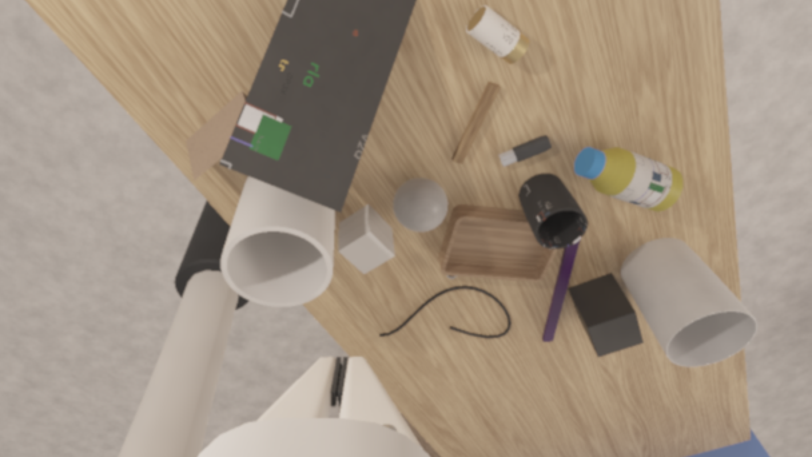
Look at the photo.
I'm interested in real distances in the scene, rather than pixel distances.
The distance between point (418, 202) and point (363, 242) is 7.5 cm.
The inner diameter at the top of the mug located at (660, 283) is 9.1 cm.
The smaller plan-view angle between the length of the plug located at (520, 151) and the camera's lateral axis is 23 deg.
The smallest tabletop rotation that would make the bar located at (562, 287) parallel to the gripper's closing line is 89 deg.
